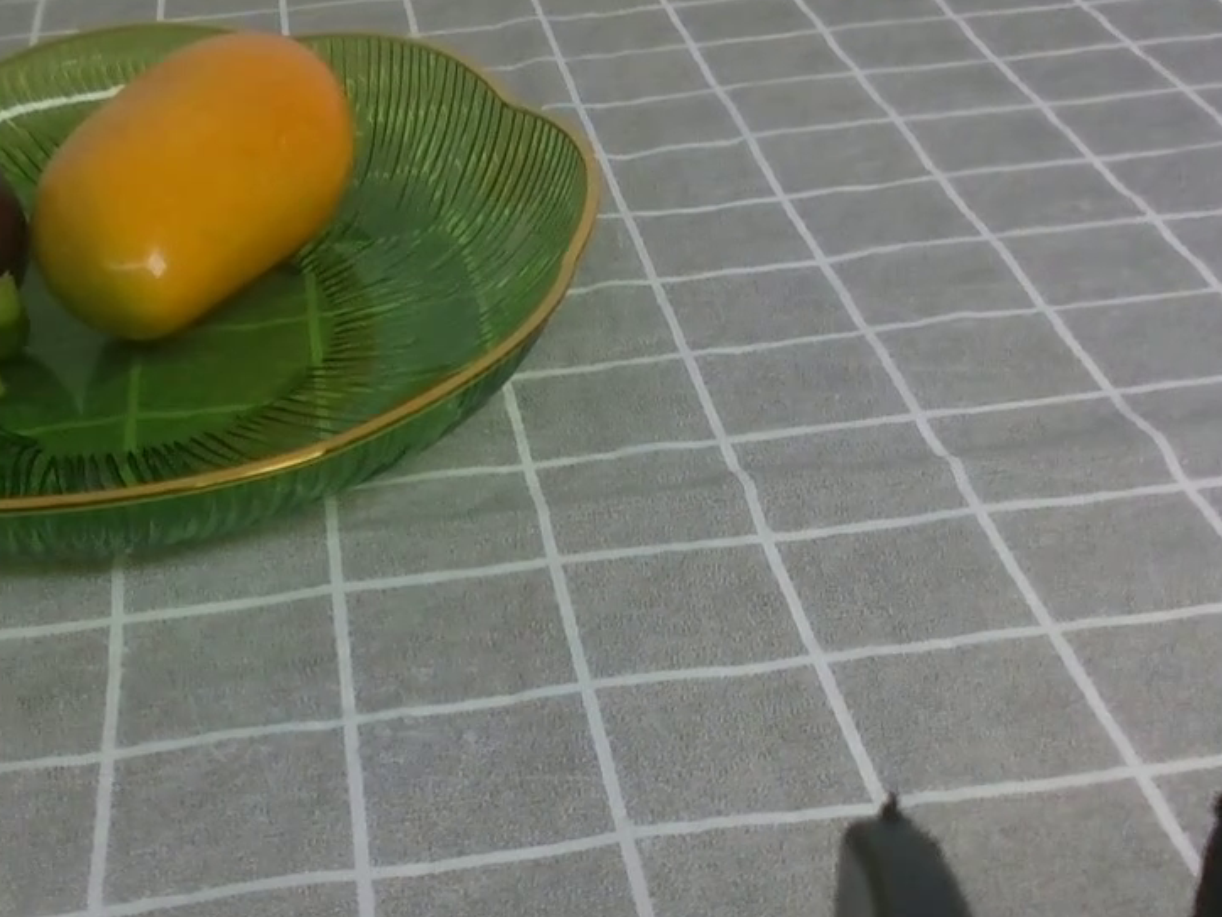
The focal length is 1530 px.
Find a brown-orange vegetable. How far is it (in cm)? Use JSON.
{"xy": [189, 186], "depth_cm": 38.6}
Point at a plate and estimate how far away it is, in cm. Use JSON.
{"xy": [152, 444], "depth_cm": 38.1}
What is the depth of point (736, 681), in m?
0.308
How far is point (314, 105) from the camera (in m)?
0.419
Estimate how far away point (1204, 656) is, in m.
0.306
